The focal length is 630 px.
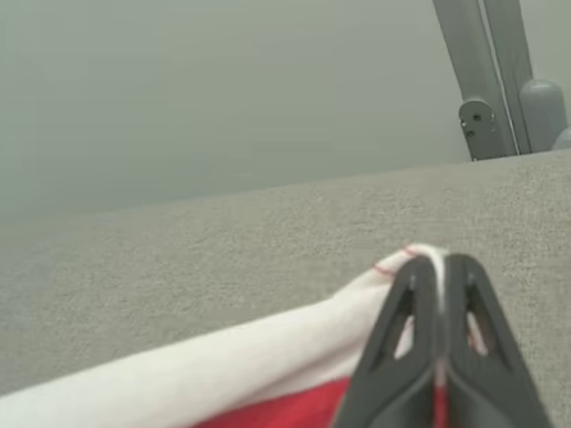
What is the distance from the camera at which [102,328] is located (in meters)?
0.321

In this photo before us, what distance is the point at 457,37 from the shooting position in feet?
1.793

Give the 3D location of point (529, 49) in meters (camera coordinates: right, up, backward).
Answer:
(0.212, 0.146, -0.527)

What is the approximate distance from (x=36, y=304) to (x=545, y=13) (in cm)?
43.0

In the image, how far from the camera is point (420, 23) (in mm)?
548

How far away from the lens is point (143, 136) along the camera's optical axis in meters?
0.756

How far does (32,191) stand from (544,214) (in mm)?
763

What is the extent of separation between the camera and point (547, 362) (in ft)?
0.659

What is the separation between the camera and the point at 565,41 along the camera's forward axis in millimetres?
508

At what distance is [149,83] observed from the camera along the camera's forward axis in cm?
69.9

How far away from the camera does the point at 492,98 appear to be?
1.885ft

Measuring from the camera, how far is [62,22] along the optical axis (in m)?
0.679

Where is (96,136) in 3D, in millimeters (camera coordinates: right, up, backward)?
(-210, 89, -777)

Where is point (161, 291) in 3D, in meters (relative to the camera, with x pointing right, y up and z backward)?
(-0.059, -0.038, -0.325)
